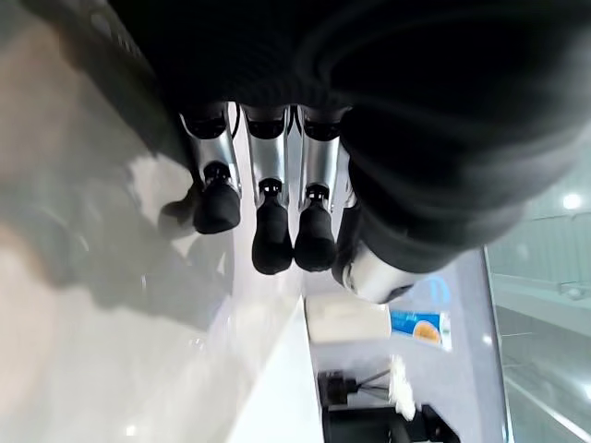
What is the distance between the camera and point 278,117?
117 mm

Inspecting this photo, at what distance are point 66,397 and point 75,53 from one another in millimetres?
71

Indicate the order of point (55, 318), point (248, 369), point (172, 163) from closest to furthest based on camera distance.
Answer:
point (55, 318) → point (172, 163) → point (248, 369)

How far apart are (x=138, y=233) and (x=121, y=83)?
4.1 cm

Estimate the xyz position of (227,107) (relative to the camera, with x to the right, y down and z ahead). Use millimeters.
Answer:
(-28, -50, 110)

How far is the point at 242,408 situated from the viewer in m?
0.145

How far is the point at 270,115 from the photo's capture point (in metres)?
0.114

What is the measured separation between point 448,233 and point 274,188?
93 mm

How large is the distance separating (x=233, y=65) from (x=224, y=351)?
0.378 ft

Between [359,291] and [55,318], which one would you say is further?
[359,291]

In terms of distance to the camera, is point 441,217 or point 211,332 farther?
point 211,332

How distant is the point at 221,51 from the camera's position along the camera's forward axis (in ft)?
0.215

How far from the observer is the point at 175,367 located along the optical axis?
9.4cm

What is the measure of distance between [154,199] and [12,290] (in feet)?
0.156

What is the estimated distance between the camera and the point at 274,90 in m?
0.075

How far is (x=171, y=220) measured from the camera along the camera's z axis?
0.100 metres

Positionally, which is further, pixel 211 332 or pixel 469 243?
pixel 211 332

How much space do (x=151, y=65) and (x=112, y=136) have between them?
22 mm

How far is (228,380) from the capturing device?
133mm

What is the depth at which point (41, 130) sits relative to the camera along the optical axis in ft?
0.175

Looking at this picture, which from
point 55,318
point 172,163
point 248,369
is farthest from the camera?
point 248,369

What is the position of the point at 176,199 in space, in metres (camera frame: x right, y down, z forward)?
(-0.046, -0.014, 0.107)

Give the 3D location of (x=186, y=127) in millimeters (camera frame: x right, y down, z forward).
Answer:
(-43, -42, 108)
